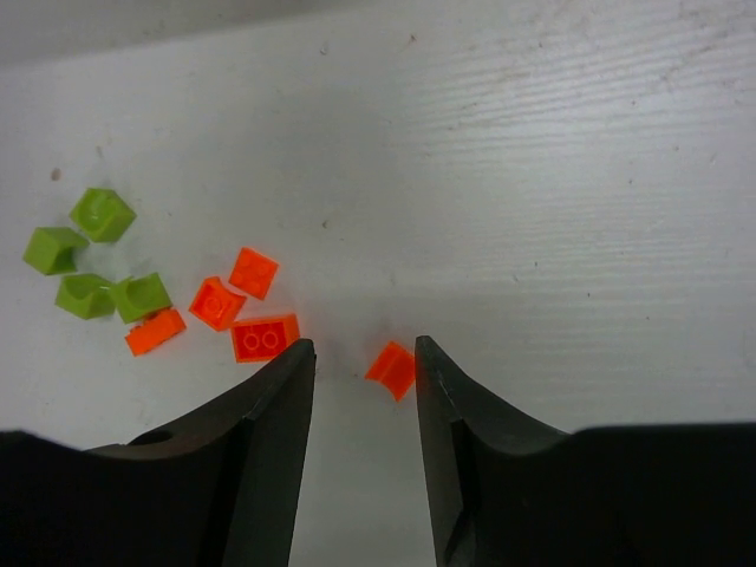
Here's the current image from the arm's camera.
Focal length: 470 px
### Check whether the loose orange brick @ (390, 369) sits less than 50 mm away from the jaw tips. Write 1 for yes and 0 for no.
1

